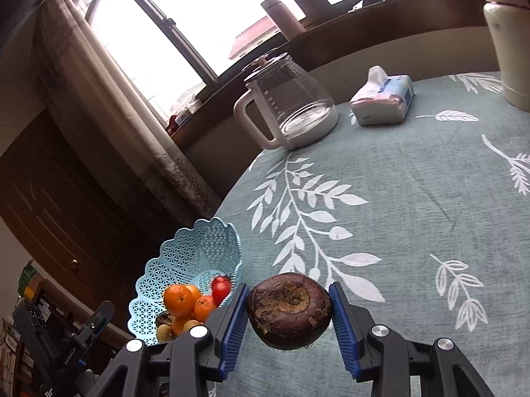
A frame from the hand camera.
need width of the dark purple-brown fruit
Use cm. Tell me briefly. Close to 4.0 centimeters.
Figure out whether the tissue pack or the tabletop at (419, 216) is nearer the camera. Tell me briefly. The closer one is the tabletop.
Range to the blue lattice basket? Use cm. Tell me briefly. Maybe 34.9 centimeters.
